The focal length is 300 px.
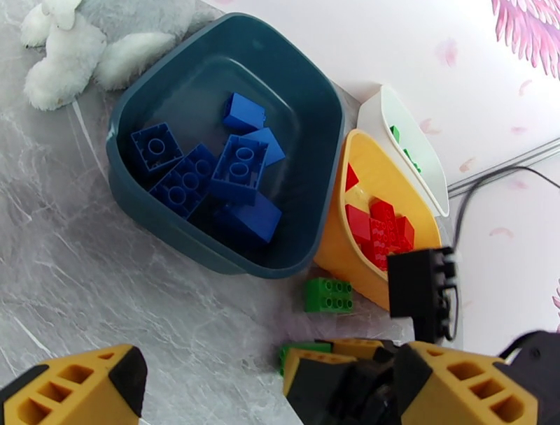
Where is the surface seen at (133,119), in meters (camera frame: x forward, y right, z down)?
(0.177, -0.095, -0.069)

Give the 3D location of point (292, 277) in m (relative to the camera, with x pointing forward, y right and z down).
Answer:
(0.270, 0.020, 0.054)

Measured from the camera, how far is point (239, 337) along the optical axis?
217mm

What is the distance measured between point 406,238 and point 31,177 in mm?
421

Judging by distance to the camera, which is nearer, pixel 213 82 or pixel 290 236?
pixel 290 236

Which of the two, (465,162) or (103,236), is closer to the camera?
(103,236)

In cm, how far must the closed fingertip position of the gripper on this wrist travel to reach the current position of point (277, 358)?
15.9

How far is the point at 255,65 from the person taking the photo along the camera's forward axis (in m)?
0.299

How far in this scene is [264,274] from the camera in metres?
0.169

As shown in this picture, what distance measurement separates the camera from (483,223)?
2.122ft

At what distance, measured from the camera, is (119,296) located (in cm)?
17.0

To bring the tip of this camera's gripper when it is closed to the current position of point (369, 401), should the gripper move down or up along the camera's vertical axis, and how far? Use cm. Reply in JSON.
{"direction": "down", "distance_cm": 5.7}

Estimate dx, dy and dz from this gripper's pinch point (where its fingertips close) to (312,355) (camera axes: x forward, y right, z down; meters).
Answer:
(0.098, 0.026, 0.046)

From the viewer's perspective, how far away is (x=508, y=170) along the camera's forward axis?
1.952ft

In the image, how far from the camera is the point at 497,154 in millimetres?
584

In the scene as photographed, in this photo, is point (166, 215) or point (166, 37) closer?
point (166, 215)

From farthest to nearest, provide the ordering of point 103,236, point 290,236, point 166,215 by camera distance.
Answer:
point 290,236 > point 103,236 > point 166,215

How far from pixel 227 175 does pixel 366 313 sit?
0.238m

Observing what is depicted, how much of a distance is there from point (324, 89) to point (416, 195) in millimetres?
192

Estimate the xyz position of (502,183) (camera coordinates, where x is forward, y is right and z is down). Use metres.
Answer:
(0.619, 0.650, -0.102)

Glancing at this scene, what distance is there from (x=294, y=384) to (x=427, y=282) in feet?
0.375

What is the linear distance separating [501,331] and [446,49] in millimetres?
664

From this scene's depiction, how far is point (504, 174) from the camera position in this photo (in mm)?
609

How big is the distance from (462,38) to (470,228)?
538 millimetres

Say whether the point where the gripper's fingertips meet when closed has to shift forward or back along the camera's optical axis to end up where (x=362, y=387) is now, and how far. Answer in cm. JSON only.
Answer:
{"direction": "forward", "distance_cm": 6.1}

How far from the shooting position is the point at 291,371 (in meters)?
0.192

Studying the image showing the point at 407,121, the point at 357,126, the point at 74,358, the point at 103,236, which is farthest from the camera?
the point at 407,121
